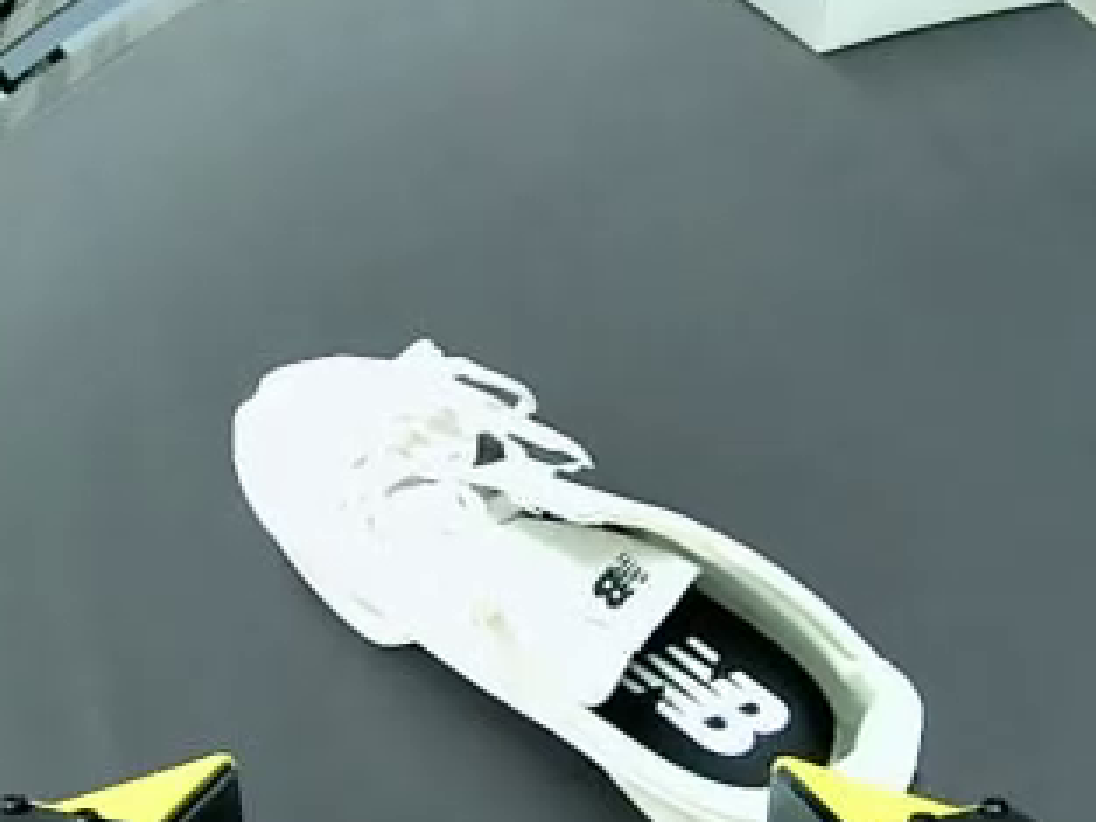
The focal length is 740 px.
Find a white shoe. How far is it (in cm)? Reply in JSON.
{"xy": [411, 484], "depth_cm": 23.8}
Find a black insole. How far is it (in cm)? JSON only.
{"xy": [716, 694], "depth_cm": 23.5}
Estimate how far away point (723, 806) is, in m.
0.18
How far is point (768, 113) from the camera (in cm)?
37.2
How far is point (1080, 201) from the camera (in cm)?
31.1
